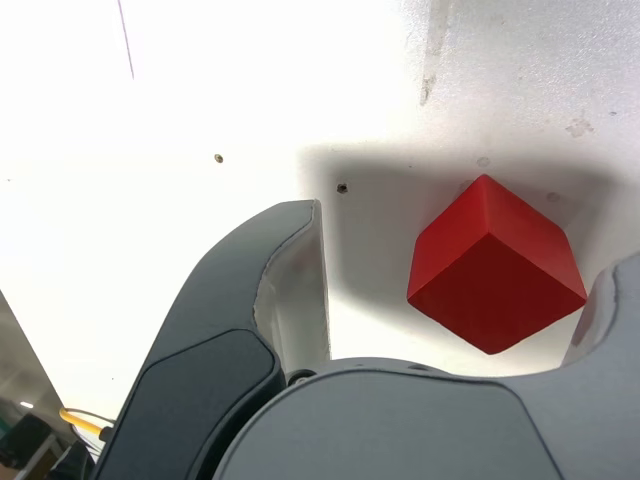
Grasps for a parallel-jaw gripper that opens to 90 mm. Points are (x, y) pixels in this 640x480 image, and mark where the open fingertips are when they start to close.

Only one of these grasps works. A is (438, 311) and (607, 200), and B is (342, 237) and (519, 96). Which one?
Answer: A

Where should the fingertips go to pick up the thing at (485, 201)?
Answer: [[402, 283], [568, 182]]

